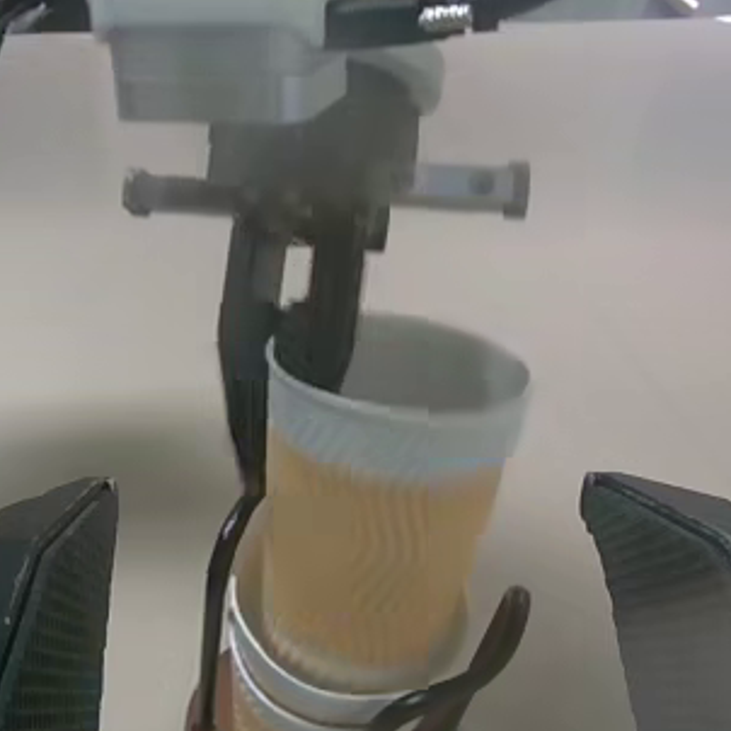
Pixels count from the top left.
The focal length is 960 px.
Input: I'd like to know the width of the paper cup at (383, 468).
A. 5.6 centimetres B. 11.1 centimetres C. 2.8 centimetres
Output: A. 5.6 centimetres
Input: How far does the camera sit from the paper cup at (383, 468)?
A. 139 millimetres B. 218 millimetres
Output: B. 218 millimetres
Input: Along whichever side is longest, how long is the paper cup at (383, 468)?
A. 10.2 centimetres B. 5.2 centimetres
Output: A. 10.2 centimetres
